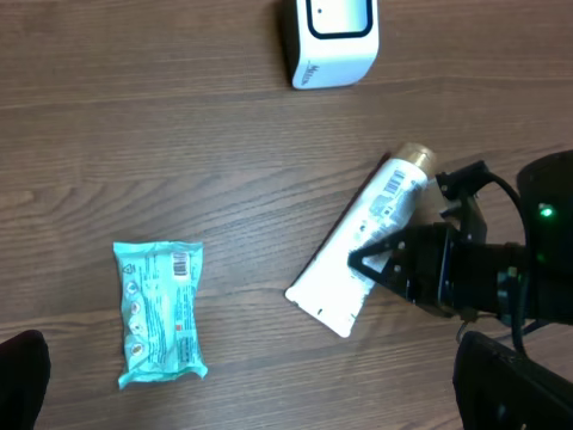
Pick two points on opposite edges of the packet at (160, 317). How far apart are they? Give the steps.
Actual size ≈ 12.6 cm
Endpoints: (158, 242), (163, 379)
Apparent size = √((163 − 158)² + (379 − 242)²) = 137 px
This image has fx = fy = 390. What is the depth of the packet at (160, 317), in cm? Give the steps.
Depth = focal length × actual size / apparent size = 390 × 12.6 / 137 = 35.9 cm
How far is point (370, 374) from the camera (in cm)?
40.2
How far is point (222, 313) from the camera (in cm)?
38.7
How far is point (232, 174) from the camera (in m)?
0.415
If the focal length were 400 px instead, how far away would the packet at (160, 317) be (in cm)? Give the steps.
Depth = focal length × actual size / apparent size = 400 × 12.6 / 137 = 36.8 cm
